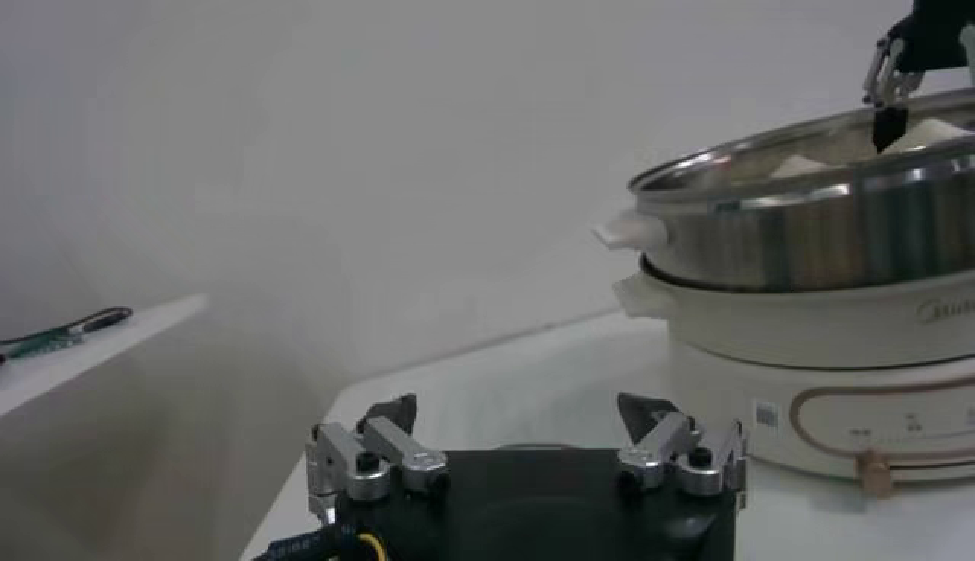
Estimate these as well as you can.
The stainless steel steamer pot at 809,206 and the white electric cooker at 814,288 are 2.0 inches apart.
